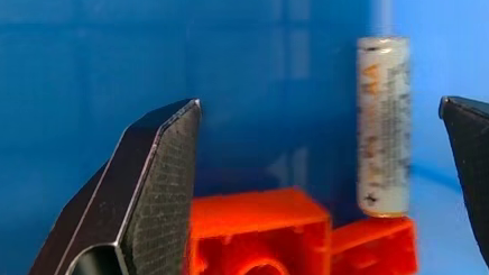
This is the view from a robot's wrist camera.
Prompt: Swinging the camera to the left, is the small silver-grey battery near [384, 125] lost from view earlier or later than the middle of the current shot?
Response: Earlier.

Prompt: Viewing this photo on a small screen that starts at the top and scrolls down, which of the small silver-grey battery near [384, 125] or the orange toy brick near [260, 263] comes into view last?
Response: The orange toy brick.

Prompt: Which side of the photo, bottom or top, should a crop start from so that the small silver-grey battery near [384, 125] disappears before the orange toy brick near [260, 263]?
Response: Top.

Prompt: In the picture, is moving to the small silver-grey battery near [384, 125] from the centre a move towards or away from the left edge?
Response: Away from.

